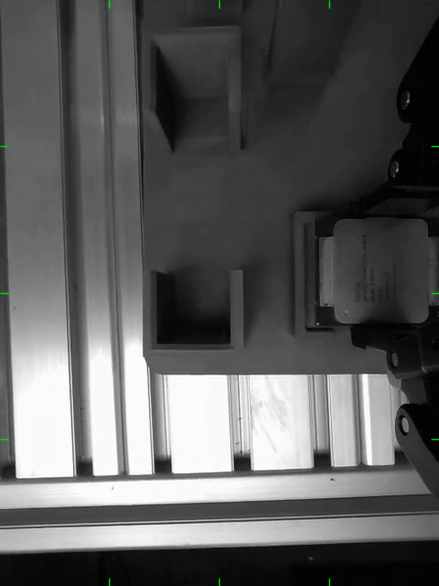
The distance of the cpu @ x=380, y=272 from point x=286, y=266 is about 5 cm.
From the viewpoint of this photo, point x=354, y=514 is 18 cm away.
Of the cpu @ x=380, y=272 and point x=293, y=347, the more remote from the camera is point x=293, y=347.
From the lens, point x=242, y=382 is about 18 cm away.
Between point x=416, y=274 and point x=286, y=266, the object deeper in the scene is point x=286, y=266.
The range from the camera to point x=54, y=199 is 18 cm.
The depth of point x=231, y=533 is 18 cm.
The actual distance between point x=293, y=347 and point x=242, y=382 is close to 3 cm.
